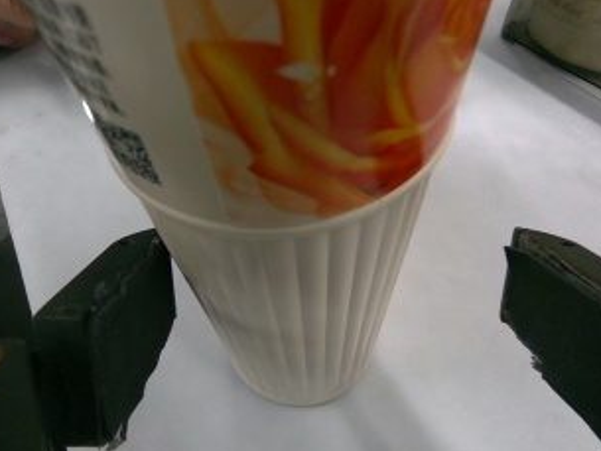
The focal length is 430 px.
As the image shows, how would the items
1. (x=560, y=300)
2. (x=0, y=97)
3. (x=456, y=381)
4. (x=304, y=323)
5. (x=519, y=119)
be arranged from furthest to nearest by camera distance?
1. (x=0, y=97)
2. (x=519, y=119)
3. (x=456, y=381)
4. (x=304, y=323)
5. (x=560, y=300)

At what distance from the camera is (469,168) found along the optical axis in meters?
0.207

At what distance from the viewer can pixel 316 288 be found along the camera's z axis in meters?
0.085

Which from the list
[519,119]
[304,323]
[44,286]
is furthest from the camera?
[519,119]

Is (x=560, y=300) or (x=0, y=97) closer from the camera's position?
(x=560, y=300)

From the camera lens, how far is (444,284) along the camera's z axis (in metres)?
0.174

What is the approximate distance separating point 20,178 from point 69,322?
0.195 meters

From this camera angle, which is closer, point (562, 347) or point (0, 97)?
point (562, 347)

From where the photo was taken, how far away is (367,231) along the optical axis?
76mm

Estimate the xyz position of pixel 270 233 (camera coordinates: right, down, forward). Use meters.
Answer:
(-0.005, 0.001, 0.070)

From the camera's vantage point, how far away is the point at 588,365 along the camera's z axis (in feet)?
0.234

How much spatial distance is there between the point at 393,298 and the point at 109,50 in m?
0.145

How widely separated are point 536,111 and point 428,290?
0.414ft

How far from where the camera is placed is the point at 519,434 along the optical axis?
142 mm

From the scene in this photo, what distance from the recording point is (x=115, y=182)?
21.4 centimetres

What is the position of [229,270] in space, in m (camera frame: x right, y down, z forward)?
(-0.013, 0.009, 0.081)

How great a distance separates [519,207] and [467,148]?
1.58 inches

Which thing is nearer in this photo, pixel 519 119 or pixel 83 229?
pixel 83 229

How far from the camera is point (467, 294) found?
171 mm

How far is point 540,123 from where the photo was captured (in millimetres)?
222

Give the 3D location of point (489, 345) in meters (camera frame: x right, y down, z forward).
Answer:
(0.071, 0.045, 0.159)

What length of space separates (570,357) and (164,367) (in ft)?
0.440

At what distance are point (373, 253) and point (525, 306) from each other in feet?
0.109
